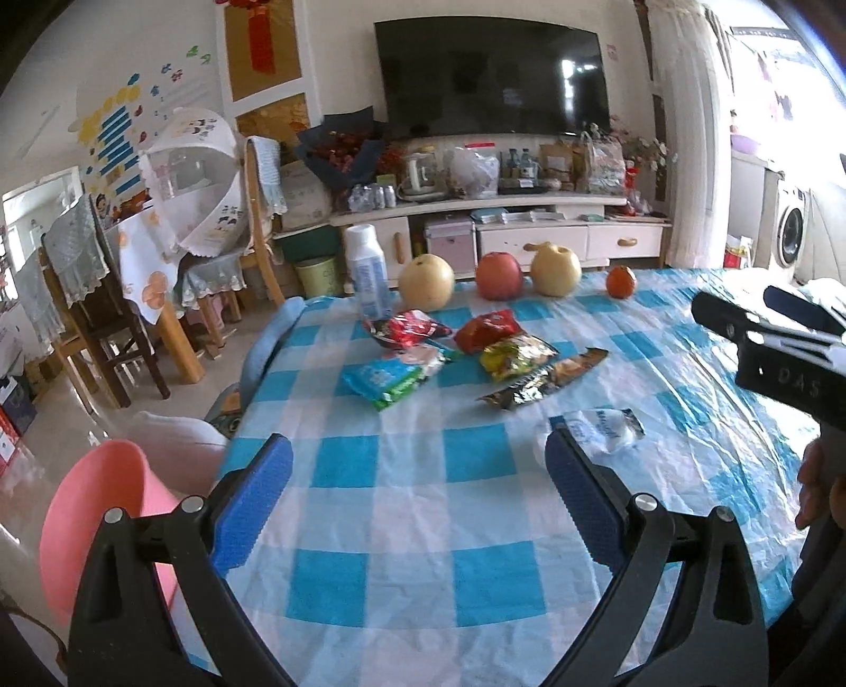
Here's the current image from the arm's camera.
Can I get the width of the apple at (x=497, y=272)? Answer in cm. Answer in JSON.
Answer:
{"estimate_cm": 6.9}
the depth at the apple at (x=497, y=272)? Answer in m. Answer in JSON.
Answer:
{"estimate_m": 0.445}
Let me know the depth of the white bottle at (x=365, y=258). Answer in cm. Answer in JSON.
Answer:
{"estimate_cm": 41.4}
